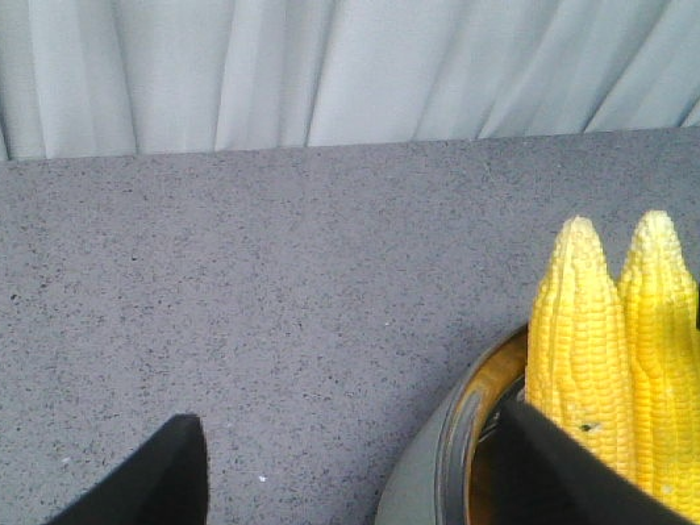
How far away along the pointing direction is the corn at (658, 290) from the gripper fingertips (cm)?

16.3 centimetres

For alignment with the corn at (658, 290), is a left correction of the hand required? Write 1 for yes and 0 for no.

0

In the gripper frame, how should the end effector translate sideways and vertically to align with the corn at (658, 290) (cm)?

right 13.7 centimetres, then down 3.5 centimetres

